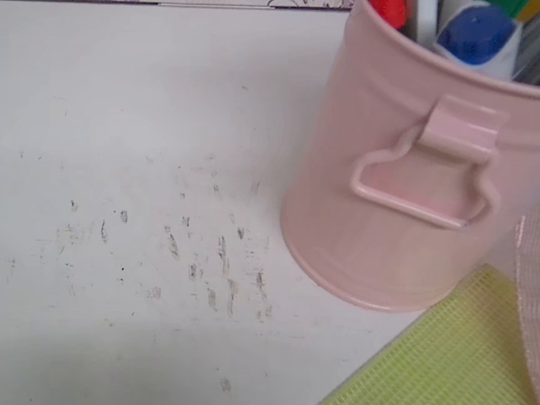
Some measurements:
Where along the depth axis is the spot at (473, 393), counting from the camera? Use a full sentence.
In this image, the depth of the spot at (473, 393) is roughly 194 mm.
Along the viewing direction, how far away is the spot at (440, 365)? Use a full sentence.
Measured from the camera, the spot at (440, 365) is 200 mm away.
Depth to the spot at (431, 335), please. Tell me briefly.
The spot at (431, 335) is at a depth of 209 mm.
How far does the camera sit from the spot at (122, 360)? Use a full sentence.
The range from the camera to the spot at (122, 360) is 170 mm.
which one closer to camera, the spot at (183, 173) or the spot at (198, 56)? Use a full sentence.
Checking the spot at (183, 173) against the spot at (198, 56), the one with less depth is the spot at (183, 173).
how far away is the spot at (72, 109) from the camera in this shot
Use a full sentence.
From the lens, the spot at (72, 109) is about 269 mm away.
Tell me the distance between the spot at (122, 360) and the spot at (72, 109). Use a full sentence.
A string stretched from the spot at (122, 360) to the spot at (72, 109) would measure 174 mm.
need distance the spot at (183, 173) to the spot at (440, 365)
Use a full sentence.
In the real scene, the spot at (183, 173) and the spot at (440, 365) are separated by 155 mm, point to point.
